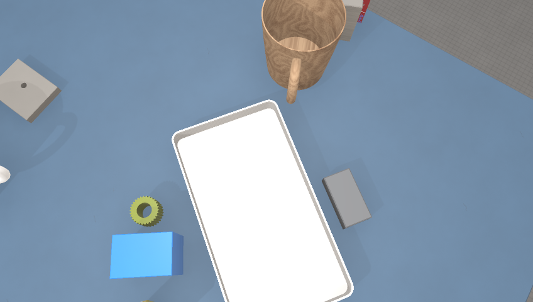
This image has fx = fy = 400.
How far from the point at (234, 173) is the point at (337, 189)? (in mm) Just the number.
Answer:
112
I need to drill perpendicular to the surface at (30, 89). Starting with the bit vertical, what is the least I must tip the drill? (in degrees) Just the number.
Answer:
0
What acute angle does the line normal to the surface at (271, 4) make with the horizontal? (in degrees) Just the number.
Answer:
3
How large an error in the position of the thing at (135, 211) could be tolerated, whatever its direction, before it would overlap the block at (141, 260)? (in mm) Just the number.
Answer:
11
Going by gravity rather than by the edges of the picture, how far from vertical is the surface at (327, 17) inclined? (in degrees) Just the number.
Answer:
4
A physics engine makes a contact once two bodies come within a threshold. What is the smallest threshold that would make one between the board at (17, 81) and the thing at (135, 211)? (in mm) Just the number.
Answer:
159
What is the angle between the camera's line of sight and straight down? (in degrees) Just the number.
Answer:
17
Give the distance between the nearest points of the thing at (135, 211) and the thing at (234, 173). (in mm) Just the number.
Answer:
33
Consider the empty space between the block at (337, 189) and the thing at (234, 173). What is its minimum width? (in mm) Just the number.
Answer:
16
